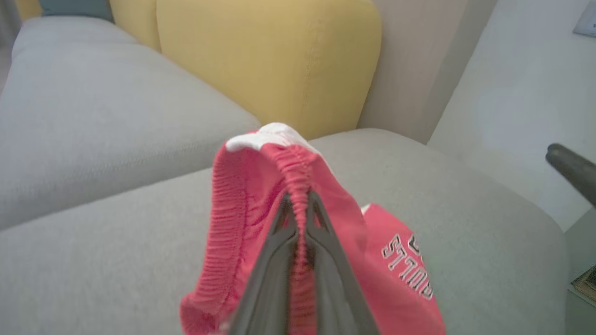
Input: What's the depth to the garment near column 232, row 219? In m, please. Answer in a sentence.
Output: The camera sees the garment near column 232, row 219 at a depth of 0.13 m.
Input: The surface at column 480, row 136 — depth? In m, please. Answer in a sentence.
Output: The distance from the camera to the surface at column 480, row 136 is 0.78 m.
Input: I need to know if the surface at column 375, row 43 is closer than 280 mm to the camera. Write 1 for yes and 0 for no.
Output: 0
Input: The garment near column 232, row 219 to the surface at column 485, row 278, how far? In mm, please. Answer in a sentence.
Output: A string stretched from the garment near column 232, row 219 to the surface at column 485, row 278 would measure 329 mm.
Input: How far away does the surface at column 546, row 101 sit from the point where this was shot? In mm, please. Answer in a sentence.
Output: The camera is separated from the surface at column 546, row 101 by 638 mm.
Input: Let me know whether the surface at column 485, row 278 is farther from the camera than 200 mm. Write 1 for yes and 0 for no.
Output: 1
